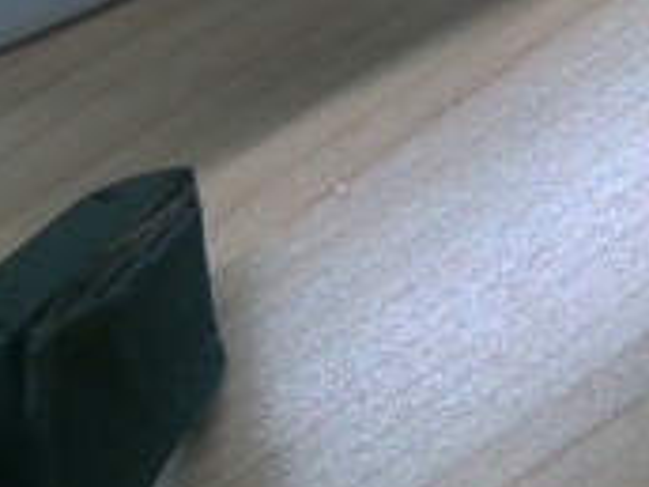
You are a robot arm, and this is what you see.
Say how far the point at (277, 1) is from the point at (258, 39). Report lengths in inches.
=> Approx. 0.3 inches
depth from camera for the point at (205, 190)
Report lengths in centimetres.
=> Approx. 11.6 centimetres
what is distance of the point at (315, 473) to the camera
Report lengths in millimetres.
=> Approx. 98 millimetres
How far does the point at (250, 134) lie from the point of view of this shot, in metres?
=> Approx. 0.118 metres
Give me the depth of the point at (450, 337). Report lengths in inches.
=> Approx. 4.0 inches
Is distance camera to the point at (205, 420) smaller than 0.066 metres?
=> Nope
